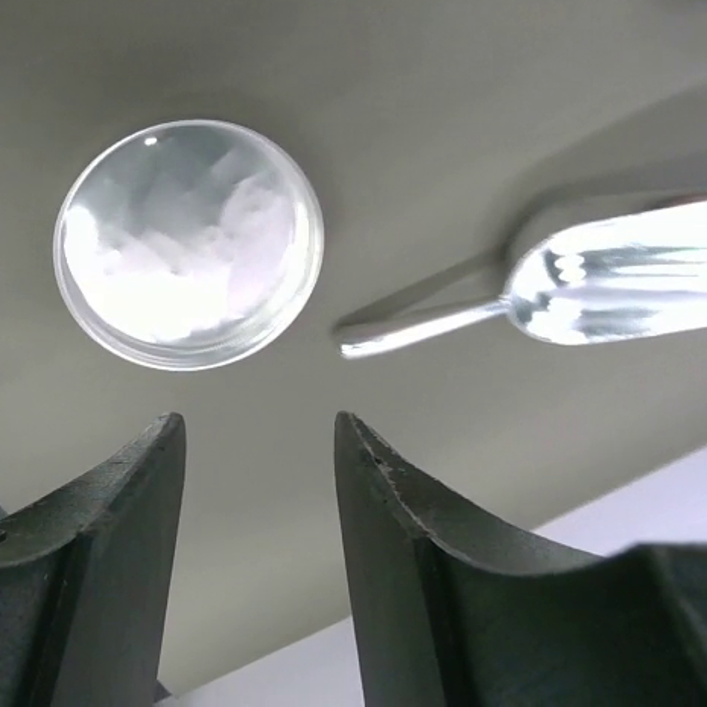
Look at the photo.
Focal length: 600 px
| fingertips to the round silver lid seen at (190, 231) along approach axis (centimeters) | 7.9 |
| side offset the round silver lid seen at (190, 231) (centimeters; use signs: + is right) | -2.4 |
